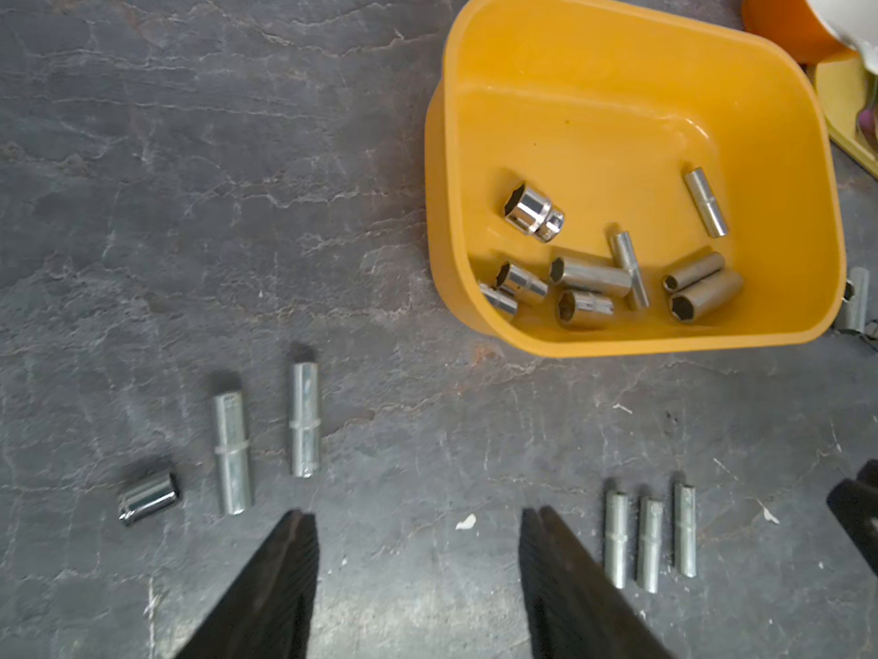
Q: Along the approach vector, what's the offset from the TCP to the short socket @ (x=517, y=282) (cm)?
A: 15.3 centimeters
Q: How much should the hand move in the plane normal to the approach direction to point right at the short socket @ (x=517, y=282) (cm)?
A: right by 5.5 centimeters, down by 2.7 centimeters
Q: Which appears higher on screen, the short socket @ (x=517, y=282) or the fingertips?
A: the short socket @ (x=517, y=282)
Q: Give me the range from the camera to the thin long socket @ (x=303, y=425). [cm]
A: 20.6 centimeters
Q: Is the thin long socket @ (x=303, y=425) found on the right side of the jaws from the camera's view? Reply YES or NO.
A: NO
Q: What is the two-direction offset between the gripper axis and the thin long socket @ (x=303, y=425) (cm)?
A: left by 5.2 centimeters, down by 6.4 centimeters
